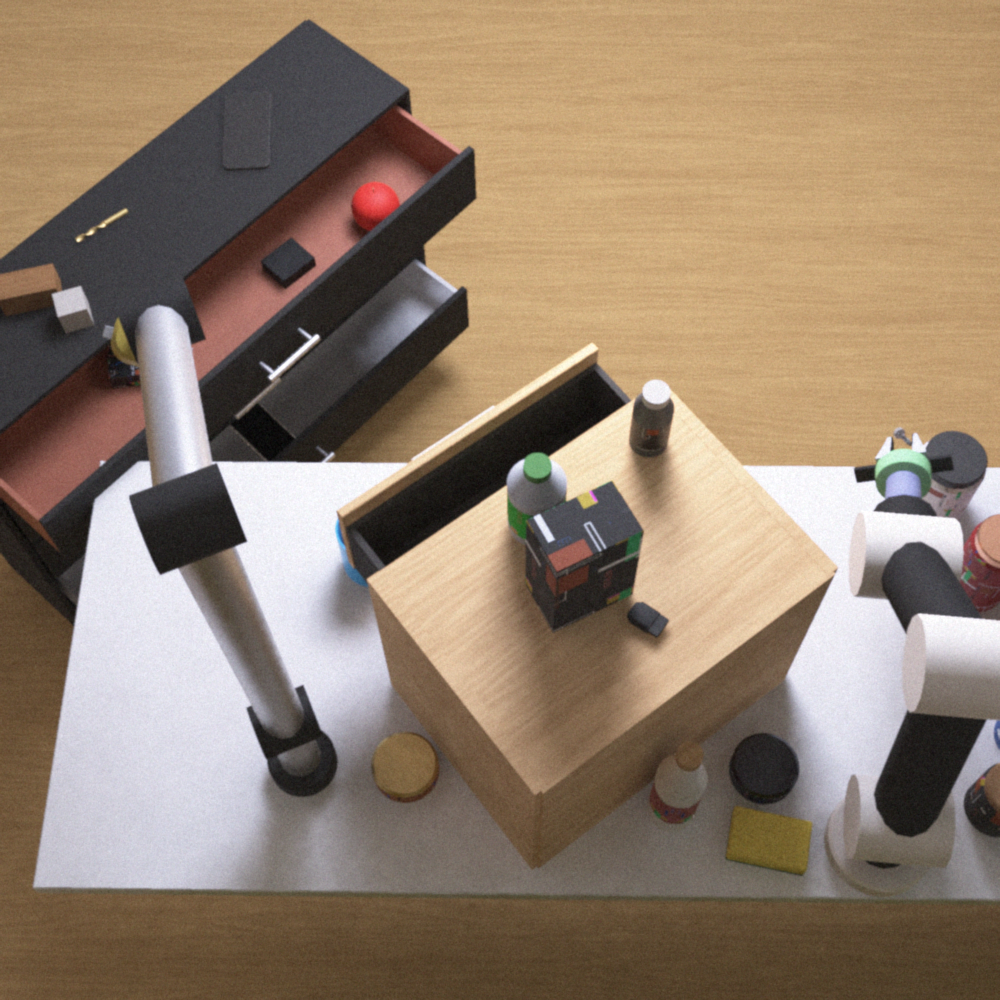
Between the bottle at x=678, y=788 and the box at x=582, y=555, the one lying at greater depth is the bottle.
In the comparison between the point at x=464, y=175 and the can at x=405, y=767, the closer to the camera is the can at x=405, y=767.
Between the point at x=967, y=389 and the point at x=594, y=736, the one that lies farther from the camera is the point at x=967, y=389.
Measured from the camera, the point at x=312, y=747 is 6 feet away.
